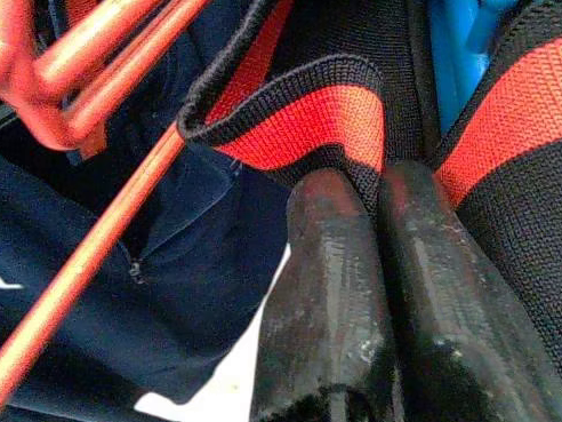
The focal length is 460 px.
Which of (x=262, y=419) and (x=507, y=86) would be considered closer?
(x=262, y=419)

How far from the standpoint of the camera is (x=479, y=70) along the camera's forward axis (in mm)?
114

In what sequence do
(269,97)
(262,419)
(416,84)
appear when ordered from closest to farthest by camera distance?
(262,419) < (269,97) < (416,84)

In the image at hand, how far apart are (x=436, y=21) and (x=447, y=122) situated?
0.090ft

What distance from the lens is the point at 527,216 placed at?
3.31 inches

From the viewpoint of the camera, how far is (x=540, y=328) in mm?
78

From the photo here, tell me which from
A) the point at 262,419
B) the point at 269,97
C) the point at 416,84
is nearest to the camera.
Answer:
the point at 262,419

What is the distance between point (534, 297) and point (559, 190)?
0.020 meters

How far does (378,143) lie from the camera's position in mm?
88

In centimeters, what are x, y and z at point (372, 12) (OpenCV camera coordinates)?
(2.4, -5.2, 11.8)

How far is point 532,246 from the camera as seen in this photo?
83mm

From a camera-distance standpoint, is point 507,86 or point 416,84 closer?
point 507,86

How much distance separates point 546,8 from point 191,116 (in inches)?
2.53

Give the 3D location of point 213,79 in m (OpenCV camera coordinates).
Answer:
(-0.013, -0.026, 0.090)

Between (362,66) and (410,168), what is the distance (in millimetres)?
21

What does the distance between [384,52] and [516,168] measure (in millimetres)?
53

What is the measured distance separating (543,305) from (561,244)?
12mm

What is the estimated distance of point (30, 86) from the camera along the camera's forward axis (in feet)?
0.287

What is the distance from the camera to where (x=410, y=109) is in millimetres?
124

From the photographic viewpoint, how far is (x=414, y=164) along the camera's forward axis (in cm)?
9.0

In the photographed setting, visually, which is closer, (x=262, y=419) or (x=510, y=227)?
(x=262, y=419)

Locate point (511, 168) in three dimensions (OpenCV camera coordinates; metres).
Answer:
(0.043, -0.008, 0.085)

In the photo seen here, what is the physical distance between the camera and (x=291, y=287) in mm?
62
